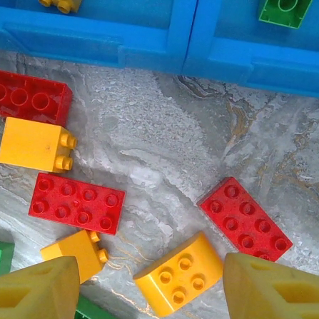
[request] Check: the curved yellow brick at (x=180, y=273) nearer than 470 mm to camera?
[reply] yes
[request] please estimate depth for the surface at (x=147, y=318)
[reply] approximately 20.6 cm
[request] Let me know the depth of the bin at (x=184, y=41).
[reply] approximately 16.1 cm
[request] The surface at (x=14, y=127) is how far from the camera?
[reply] approximately 18.3 cm
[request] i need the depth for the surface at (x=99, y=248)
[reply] approximately 21.0 cm
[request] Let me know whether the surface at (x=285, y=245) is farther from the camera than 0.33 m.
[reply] no
